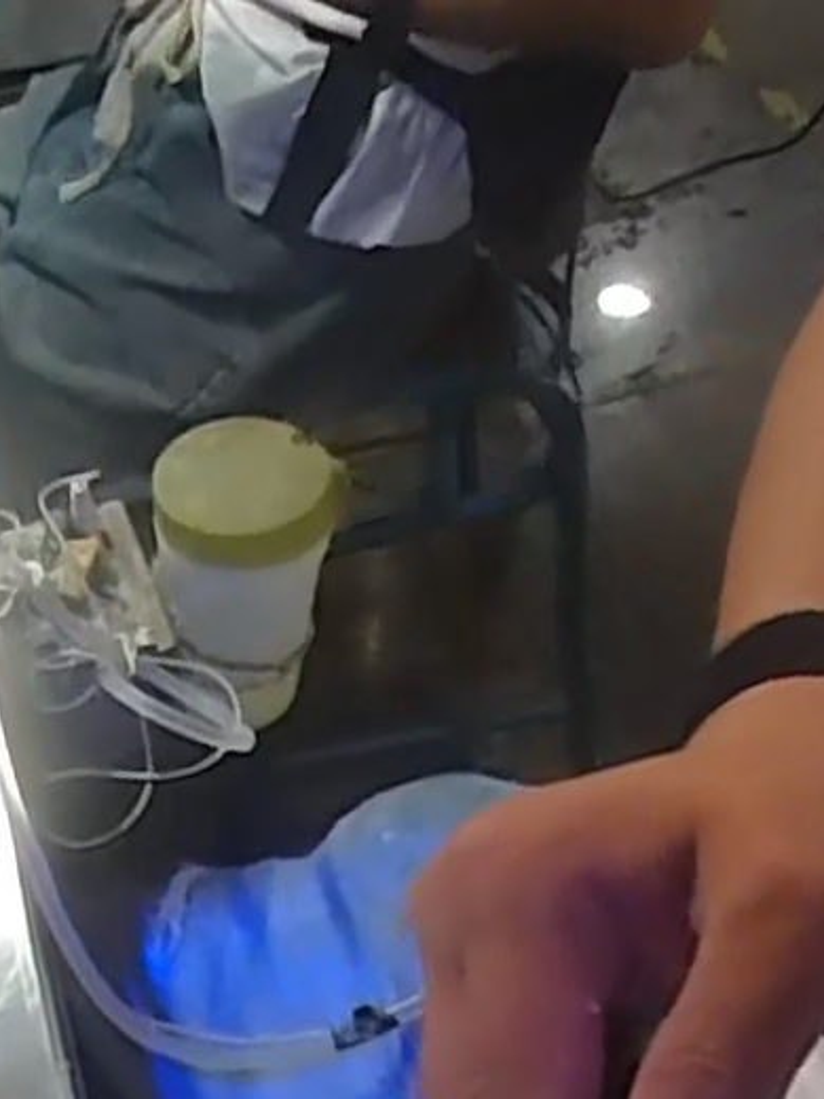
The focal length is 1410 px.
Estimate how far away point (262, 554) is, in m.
0.580
